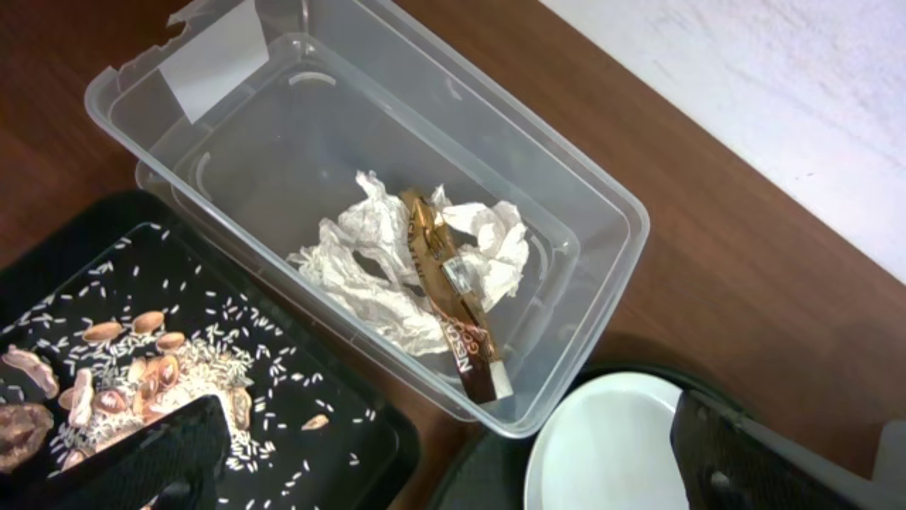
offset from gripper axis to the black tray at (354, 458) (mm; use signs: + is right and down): -70, 200
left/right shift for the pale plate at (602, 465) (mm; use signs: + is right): 119
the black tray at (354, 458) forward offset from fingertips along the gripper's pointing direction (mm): 158
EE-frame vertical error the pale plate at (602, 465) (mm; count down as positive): 240
